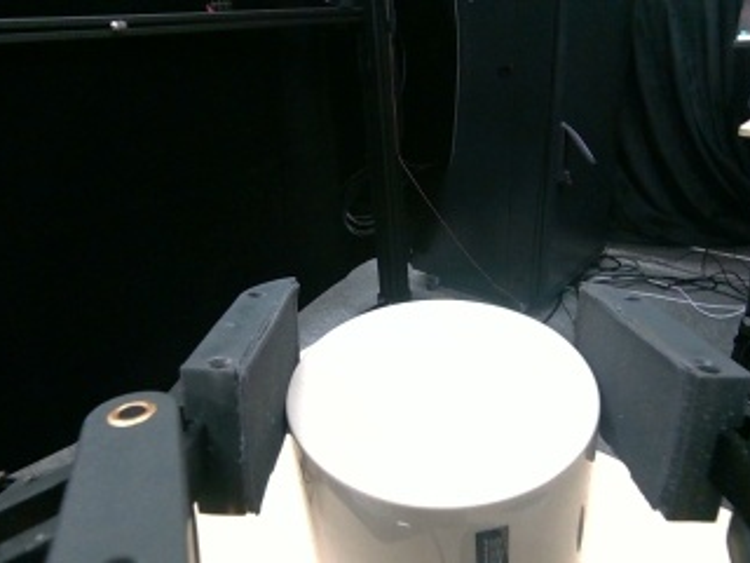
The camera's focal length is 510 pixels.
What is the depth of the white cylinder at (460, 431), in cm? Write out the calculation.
True size ~ 4.2 cm
Opposite edges: (291, 431), (594, 431)
Size in the image = 594 - 291 = 303 px
Distance = focal length * true size / size in the image = 510 * 4.2 / 303 = 7.1 cm
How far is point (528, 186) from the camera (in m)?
1.632
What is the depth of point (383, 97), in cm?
149.2
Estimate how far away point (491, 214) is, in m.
1.760
